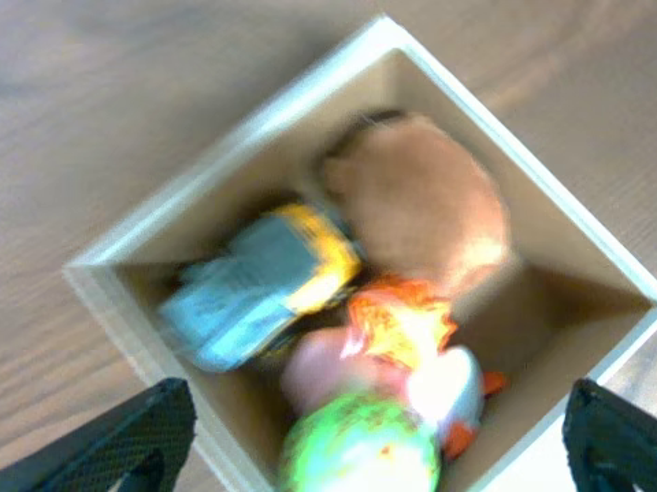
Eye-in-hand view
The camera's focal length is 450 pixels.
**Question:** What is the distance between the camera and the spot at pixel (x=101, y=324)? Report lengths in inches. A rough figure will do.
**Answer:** 12 in.

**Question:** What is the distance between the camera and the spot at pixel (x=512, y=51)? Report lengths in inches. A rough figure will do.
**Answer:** 13 in.

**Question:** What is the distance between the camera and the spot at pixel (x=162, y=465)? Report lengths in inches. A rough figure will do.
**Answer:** 3 in.

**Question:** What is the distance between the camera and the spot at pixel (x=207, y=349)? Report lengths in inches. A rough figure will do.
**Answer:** 9 in.

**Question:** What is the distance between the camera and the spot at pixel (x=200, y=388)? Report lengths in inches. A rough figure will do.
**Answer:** 8 in.

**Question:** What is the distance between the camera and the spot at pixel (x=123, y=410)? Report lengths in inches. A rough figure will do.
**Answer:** 3 in.

